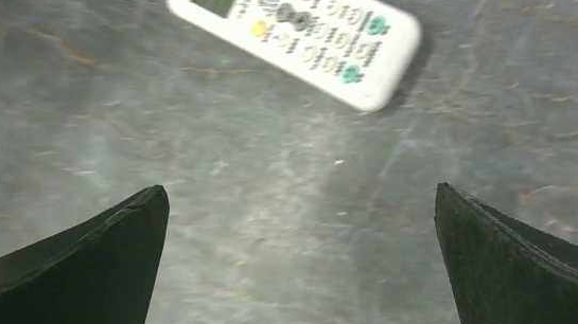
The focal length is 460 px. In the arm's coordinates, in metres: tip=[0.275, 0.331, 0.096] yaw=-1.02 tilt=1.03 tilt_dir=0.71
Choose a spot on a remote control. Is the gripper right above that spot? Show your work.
Remote control: pixel (323, 31)
Going straight down, the gripper lands at: (343, 197)
Error right in the picture ≈ -0.004 m
Error up in the picture ≈ 0.078 m
Picture right, in the arm's axes = (cos(yaw), sin(yaw)) = (cos(-1.02), sin(-1.02)) = (0.523, -0.852)
Picture up, in the arm's axes = (-sin(yaw), cos(yaw)) = (0.852, 0.523)
Move = error right * picture right + error up * picture up = -0.004 * (0.523, -0.852) + 0.078 * (0.852, 0.523) = (0.064, 0.044) m
Goal = tip + move = (0.275, 0.331) + (0.064, 0.044) = (0.339, 0.375) m
Length of the move = sqrt(0.064^2 + 0.044^2) = 0.078 m
Lined up (within 0.02 m)? 0.078 >= 0.02, so no
